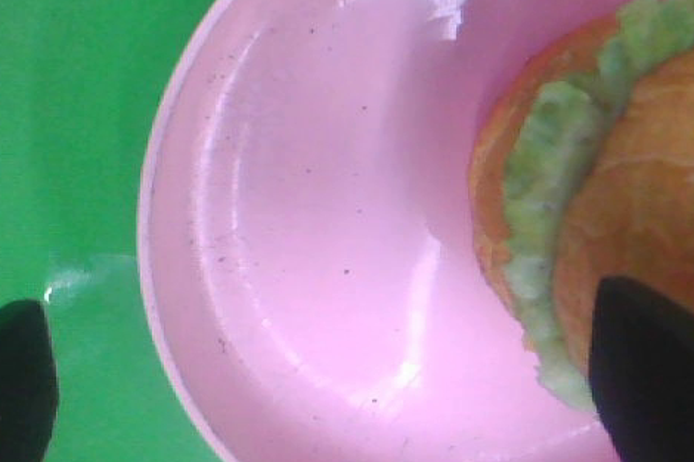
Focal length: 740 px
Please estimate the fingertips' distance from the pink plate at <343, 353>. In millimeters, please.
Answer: 109 millimeters
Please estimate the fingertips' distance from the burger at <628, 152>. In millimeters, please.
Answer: 80 millimeters
